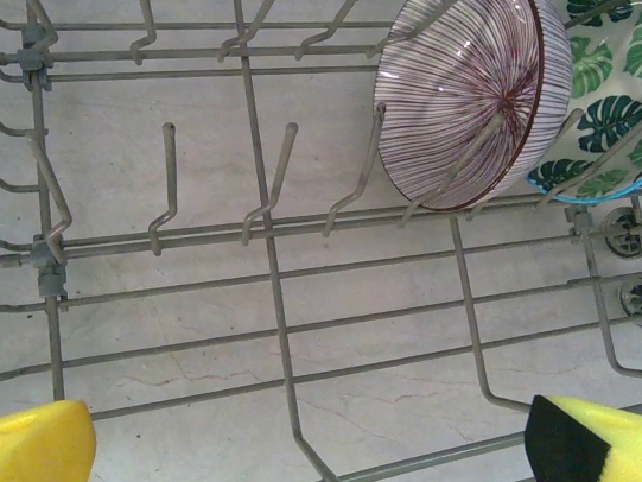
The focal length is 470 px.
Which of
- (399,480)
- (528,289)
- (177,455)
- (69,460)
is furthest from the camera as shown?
(528,289)

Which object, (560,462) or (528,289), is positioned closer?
(560,462)

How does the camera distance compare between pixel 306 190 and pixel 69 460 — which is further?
pixel 306 190

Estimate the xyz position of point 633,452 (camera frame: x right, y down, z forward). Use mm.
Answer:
(45, 31, 68)

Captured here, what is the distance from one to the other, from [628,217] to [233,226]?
0.884 feet

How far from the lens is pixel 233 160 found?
283 millimetres

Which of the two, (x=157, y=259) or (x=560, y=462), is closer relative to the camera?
(x=560, y=462)

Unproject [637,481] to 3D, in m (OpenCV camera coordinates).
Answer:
(0.044, 0.033, 0.065)

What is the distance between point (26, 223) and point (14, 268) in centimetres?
2.5

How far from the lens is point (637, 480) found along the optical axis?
2.56 inches

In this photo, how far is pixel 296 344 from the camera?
0.893 feet

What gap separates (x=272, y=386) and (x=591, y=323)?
221 millimetres

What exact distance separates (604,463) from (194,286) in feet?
0.733

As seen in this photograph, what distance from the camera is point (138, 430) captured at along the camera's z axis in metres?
0.243

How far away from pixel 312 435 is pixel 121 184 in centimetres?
18.1

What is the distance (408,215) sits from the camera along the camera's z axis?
28.4cm

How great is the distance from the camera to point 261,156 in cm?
28.8

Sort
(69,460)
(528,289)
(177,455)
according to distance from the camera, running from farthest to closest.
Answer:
(528,289)
(177,455)
(69,460)

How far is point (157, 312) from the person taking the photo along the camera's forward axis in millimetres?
256

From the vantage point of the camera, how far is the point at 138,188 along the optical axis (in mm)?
266

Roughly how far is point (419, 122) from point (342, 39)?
0.094 m

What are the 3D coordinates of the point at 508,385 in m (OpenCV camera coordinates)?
(0.120, 0.092, 0.301)

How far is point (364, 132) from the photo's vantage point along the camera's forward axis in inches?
12.04
